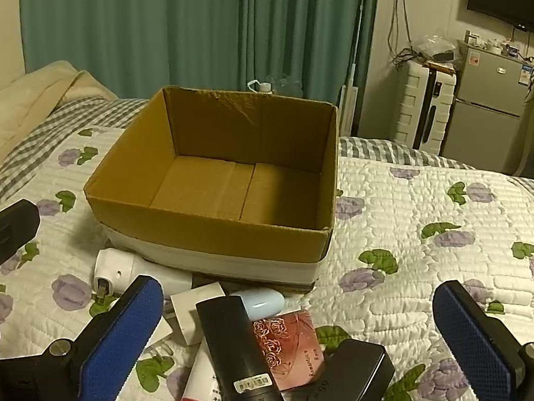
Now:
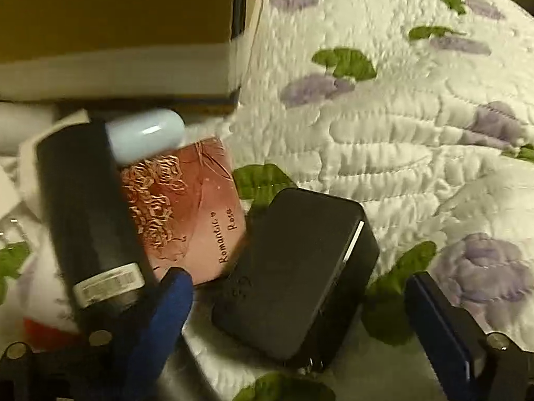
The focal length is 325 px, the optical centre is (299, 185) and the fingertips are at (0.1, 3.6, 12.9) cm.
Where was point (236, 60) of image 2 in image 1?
[318, 268]
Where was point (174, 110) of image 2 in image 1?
[277, 290]
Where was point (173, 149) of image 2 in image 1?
[279, 314]
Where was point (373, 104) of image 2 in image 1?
[393, 293]
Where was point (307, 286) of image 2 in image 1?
[357, 385]
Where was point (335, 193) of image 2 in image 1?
[371, 341]
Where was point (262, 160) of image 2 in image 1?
[331, 323]
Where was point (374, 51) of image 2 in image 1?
[397, 250]
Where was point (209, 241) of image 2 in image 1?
[303, 365]
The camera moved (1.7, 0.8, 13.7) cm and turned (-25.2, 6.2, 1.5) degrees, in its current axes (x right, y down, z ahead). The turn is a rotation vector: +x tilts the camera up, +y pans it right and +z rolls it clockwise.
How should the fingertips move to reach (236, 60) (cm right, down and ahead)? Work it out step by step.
Match in image 1: (318, 268)
Lens distortion: too large to triangulate
Depth by eye ≈ 14.5 cm
Right of the camera ≈ -3.0 cm
Down from the camera ≈ -6.0 cm
From the fingertips = (right, down, depth) − fingertips = (-3.0, -6.0, 14.5) − (0.1, 3.6, 12.9) = (-3.1, -9.6, 1.6) cm
Between the fingers? no
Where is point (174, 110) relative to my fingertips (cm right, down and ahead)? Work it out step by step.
Match in image 1: (277, 290)
Lens distortion: too large to triangulate
Depth by eye ≈ 17.4 cm
Right of the camera ≈ -7.2 cm
Down from the camera ≈ -4.3 cm
From the fingertips = (right, down, depth) − fingertips = (-7.2, -4.3, 17.4) − (0.1, 3.6, 12.9) = (-7.3, -7.9, 4.5) cm
Between the fingers? no
